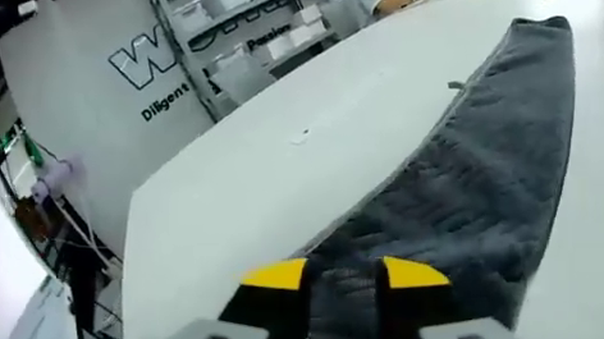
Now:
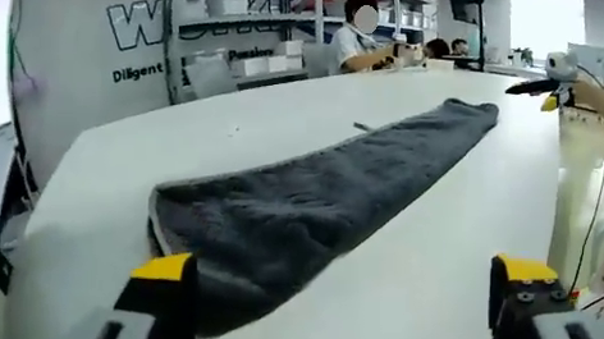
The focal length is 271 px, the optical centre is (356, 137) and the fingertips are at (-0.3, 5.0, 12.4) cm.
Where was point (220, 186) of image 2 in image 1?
[342, 235]
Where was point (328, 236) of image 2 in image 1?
[521, 269]
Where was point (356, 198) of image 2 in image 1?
[521, 200]
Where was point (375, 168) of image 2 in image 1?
[508, 142]
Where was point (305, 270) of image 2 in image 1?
[510, 320]
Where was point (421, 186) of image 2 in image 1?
[565, 150]
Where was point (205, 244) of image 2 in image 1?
[375, 337]
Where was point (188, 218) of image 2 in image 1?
[330, 301]
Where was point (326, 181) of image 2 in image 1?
[471, 183]
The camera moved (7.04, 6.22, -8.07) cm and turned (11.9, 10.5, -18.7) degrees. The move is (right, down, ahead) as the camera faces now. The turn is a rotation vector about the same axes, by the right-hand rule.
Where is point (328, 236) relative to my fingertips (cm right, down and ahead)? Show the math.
In image 1: (521, 269)
Lens distortion: too large to triangulate
Depth: about 20.7 cm
Right of the camera: about -2.3 cm
Down from the camera: about 7.9 cm
From the fingertips = (right, down, depth) - fingertips = (-2.3, 7.9, 20.7) - (-0.3, 5.0, 12.4) = (-2.0, 2.9, 8.3) cm
Would the fingertips close on that exact spot? no
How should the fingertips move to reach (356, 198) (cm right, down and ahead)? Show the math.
In image 1: (521, 200)
Lens distortion: too large to triangulate
Depth: about 26.7 cm
Right of the camera: about 0.0 cm
Down from the camera: about 6.2 cm
From the fingertips = (right, down, depth) - fingertips = (0.0, 6.2, 26.7) - (-0.3, 5.0, 12.4) = (0.3, 1.2, 14.3) cm
Would the fingertips close on that exact spot? no
